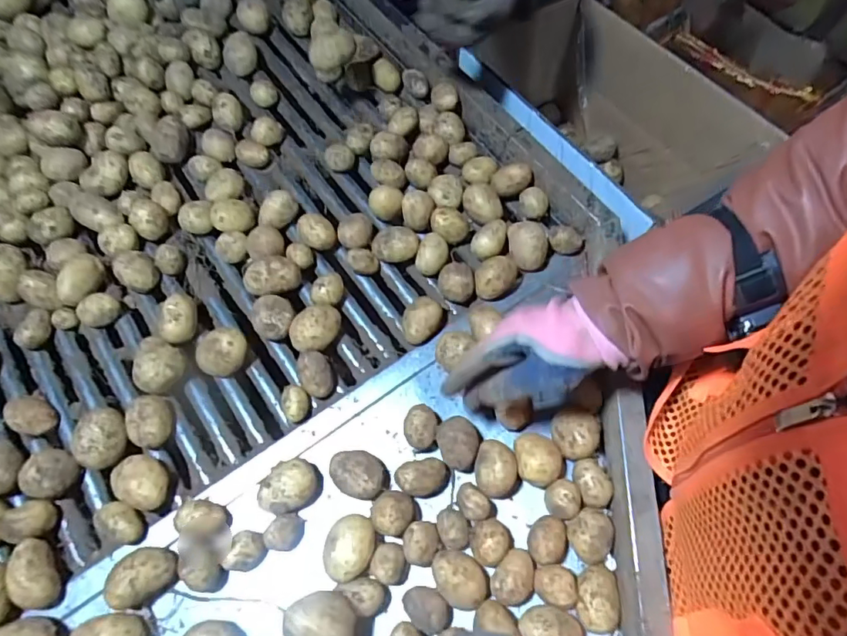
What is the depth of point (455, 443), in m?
0.476
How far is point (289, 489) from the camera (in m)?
0.462
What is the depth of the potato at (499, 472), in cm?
48.2
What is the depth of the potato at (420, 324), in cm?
55.5
